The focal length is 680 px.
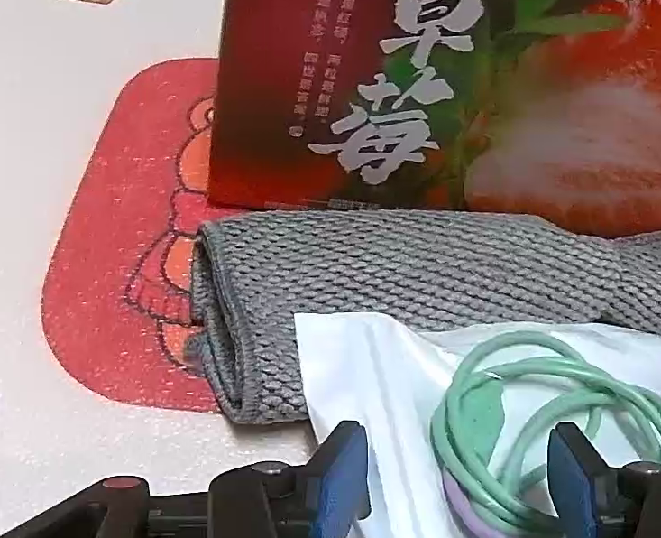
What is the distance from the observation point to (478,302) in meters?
0.21

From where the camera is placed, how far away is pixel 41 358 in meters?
0.19

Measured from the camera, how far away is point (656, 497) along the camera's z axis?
3.32 inches

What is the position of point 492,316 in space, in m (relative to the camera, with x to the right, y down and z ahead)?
(0.051, 0.015, 0.209)

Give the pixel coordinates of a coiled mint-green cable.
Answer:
(558, 393)

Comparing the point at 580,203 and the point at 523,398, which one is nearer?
the point at 523,398

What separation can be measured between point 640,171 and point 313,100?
0.12 m

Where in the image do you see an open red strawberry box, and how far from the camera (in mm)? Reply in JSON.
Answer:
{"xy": [558, 77], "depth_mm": 197}

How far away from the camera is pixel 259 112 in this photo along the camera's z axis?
0.21m

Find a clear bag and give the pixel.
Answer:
(378, 366)

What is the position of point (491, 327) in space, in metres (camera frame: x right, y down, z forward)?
(0.050, 0.018, 0.208)

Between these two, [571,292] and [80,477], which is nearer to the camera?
[80,477]

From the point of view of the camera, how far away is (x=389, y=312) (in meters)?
0.20

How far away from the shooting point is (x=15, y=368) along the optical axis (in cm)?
18.9

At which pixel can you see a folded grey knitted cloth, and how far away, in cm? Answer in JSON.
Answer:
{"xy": [468, 275], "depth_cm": 21.1}

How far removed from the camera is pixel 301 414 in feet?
0.61

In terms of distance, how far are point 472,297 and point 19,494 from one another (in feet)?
0.49

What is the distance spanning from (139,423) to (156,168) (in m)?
0.10

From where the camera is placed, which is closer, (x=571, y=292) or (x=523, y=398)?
(x=523, y=398)

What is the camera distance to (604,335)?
8.37 inches

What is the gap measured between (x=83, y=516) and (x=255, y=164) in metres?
0.16
